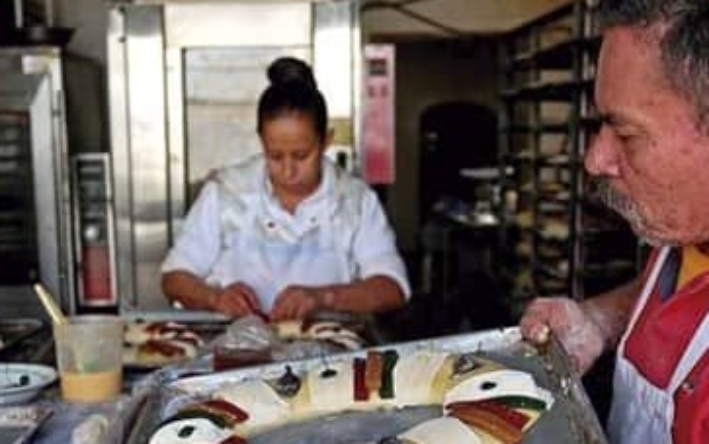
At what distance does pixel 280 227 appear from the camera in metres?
3.35

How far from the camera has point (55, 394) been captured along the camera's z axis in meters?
2.30

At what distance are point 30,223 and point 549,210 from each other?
2.49m

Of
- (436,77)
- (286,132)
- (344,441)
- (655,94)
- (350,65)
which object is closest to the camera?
(655,94)

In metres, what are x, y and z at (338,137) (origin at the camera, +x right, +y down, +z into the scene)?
(-0.07, -0.38, 5.03)

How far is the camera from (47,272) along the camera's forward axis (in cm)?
515

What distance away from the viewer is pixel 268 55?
499 cm

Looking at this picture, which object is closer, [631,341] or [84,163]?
[631,341]

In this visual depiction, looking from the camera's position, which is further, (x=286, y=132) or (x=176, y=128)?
(x=176, y=128)

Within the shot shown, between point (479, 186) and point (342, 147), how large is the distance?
3256 mm

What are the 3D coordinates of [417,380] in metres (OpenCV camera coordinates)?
(0.10, 0.25, 1.70)

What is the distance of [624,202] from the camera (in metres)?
1.47

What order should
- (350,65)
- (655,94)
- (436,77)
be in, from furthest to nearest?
(436,77) → (350,65) → (655,94)

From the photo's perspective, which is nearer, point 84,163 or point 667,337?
point 667,337

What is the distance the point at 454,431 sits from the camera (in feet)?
4.83

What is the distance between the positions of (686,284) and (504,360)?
347 millimetres

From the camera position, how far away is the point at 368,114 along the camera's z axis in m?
5.38

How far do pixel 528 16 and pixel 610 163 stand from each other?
5.35 m

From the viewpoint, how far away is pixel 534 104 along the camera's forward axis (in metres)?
5.85

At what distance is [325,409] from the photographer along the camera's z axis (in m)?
1.68

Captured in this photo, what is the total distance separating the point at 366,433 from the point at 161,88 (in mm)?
3618

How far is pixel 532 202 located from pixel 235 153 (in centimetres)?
162

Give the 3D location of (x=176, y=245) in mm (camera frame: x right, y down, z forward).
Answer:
(-562, 74, 3427)
